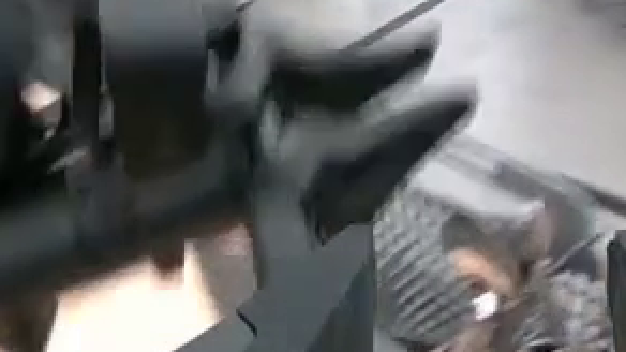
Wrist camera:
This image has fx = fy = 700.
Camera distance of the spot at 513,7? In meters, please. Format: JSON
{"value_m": 2.79}
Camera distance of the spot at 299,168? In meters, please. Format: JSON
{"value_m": 0.25}
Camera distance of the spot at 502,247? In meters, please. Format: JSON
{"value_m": 0.32}
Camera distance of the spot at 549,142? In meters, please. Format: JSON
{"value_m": 2.05}
